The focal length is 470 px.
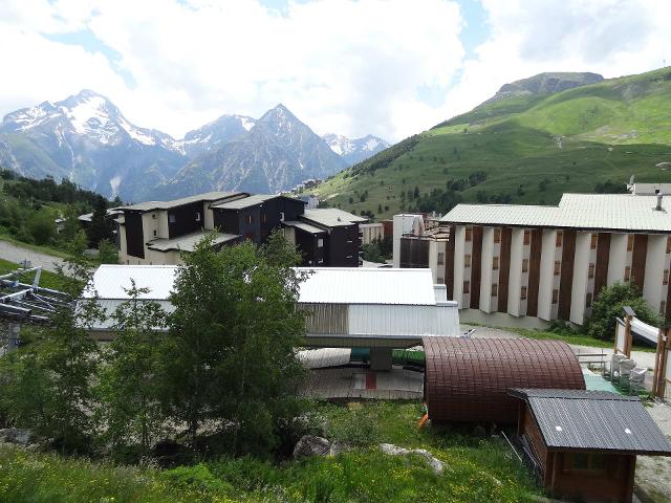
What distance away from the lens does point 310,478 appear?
15.7 meters

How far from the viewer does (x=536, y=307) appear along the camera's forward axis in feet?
170

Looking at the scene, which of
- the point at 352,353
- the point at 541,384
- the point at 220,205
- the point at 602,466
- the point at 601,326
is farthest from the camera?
the point at 220,205

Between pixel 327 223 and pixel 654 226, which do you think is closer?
pixel 654 226

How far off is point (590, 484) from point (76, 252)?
2097cm

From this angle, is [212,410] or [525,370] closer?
[212,410]

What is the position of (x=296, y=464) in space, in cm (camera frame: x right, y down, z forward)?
(-146, 790, 1747)

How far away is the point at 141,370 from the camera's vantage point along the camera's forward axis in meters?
17.0

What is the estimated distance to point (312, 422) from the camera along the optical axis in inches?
822

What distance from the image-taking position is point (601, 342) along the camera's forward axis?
145 ft

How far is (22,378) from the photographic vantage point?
17219mm

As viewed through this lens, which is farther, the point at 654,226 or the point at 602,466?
the point at 654,226

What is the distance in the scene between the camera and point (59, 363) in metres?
17.5

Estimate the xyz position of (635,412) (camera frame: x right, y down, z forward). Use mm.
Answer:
(11306, 6058, 17750)

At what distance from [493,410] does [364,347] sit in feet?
32.1

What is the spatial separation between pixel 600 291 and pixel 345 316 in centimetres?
3276

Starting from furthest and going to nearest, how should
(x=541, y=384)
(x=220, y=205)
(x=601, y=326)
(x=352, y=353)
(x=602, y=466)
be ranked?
1. (x=220, y=205)
2. (x=601, y=326)
3. (x=352, y=353)
4. (x=541, y=384)
5. (x=602, y=466)

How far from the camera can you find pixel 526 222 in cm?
5112

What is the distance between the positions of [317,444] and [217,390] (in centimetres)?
494

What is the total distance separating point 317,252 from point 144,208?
81.6ft

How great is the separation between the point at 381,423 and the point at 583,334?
33787 millimetres

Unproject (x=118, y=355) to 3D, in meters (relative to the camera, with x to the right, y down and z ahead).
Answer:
(-7.88, 3.80, 17.17)

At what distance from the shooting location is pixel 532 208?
5534 cm
